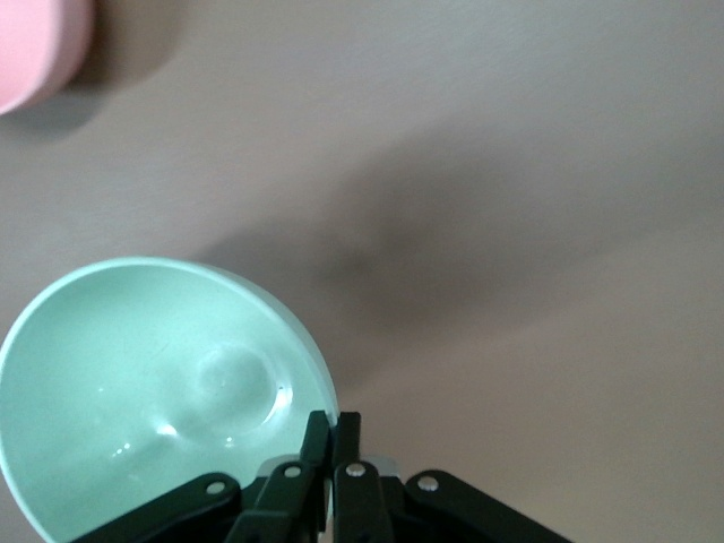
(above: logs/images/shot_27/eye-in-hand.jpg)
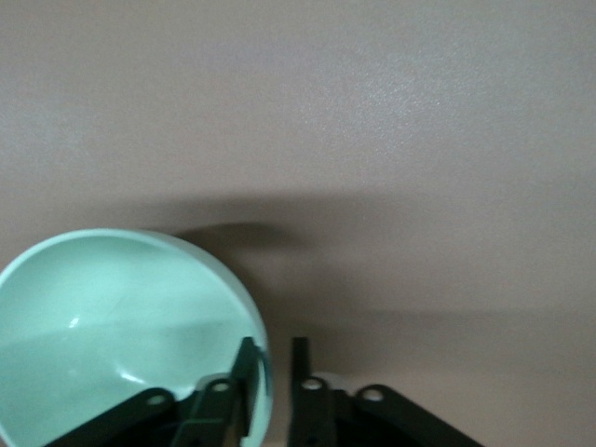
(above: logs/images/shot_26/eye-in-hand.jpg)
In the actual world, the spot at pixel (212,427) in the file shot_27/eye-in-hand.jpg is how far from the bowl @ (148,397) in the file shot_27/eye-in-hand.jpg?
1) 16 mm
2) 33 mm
2) 33 mm
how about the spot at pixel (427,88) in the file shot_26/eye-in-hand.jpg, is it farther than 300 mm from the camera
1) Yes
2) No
2) No
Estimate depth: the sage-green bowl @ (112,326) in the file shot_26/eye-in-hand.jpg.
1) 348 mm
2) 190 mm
2) 190 mm
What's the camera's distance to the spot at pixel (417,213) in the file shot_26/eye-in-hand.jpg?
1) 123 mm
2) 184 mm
2) 184 mm
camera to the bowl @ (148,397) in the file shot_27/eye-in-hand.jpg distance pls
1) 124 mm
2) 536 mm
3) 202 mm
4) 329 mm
3) 202 mm
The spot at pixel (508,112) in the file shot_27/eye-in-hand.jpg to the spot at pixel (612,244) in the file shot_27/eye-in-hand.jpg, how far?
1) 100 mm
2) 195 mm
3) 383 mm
1) 100 mm
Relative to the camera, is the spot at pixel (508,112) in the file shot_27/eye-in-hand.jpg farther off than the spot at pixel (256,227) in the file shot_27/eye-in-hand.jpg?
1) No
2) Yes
1) No
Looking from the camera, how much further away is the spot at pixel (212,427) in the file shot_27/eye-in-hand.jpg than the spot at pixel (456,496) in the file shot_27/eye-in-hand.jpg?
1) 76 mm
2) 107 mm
2) 107 mm
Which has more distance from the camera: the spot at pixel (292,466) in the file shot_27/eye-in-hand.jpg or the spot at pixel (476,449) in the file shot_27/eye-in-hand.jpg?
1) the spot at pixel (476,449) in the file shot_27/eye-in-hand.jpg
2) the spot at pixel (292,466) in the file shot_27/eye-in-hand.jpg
1) the spot at pixel (476,449) in the file shot_27/eye-in-hand.jpg
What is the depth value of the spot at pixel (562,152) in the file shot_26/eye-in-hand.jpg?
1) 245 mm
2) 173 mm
2) 173 mm
